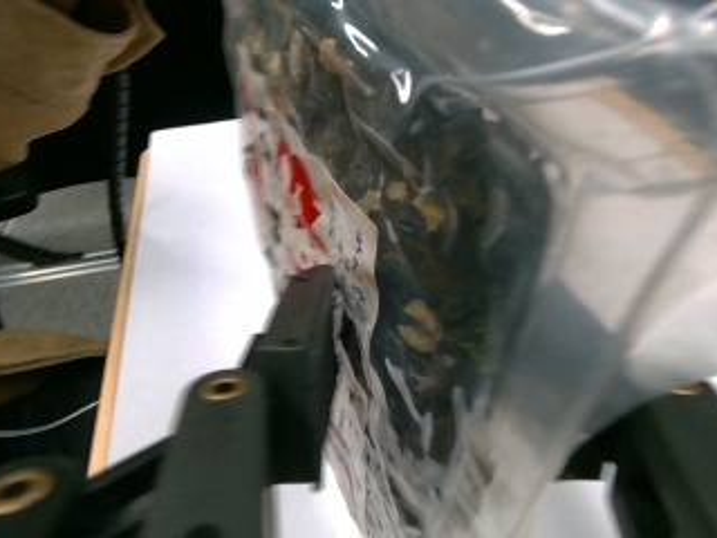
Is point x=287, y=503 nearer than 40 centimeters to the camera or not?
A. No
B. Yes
B. Yes
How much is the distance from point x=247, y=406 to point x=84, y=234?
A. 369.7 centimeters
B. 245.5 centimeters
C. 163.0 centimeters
C. 163.0 centimeters
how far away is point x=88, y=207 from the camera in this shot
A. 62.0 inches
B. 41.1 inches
A. 62.0 inches
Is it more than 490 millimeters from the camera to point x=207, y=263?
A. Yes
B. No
B. No
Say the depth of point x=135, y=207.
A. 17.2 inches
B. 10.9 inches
A. 17.2 inches
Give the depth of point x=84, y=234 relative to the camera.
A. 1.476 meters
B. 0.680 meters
A. 1.476 meters
